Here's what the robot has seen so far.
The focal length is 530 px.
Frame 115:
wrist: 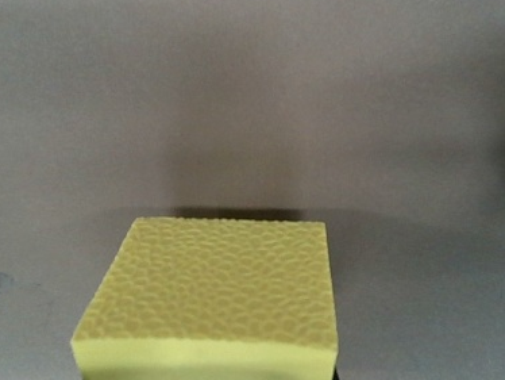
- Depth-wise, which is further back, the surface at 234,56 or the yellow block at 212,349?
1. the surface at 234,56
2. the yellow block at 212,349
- 1
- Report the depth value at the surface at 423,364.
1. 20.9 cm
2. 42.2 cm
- 1
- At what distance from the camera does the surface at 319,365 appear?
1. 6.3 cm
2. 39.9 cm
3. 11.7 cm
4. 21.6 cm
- 3
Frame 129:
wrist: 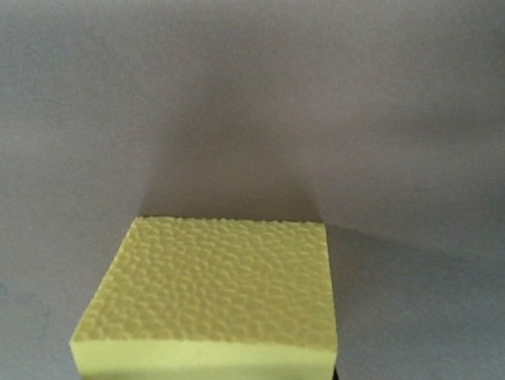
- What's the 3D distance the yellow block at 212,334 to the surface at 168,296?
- 1.8 cm
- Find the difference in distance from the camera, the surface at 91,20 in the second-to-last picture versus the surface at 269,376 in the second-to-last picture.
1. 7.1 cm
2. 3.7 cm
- 2
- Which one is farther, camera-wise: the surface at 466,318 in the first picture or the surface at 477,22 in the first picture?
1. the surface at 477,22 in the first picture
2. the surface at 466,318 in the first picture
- 2
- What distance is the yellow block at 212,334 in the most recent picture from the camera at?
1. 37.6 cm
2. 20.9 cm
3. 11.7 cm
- 3
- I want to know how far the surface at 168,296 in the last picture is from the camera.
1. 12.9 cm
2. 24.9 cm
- 1
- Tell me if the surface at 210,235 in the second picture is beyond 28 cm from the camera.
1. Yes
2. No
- 2
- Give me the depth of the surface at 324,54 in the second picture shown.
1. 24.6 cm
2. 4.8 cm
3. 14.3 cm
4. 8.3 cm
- 3
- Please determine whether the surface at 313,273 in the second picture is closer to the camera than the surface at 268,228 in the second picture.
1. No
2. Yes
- 2
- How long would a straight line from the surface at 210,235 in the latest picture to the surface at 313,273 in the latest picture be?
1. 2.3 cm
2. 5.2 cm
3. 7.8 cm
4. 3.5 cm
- 4
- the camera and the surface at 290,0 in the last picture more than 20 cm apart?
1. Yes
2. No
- 2
